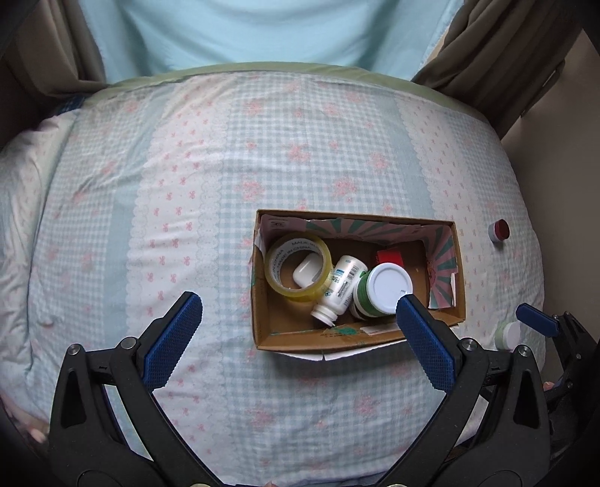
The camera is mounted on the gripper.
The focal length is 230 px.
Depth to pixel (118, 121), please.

approx. 0.415 metres

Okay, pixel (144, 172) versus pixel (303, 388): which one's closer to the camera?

pixel (303, 388)

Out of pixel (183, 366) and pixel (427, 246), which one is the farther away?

pixel (427, 246)

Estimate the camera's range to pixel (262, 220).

approx. 0.292 metres

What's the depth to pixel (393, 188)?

approx. 0.434 metres

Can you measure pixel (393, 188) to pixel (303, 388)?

approx. 0.405 metres

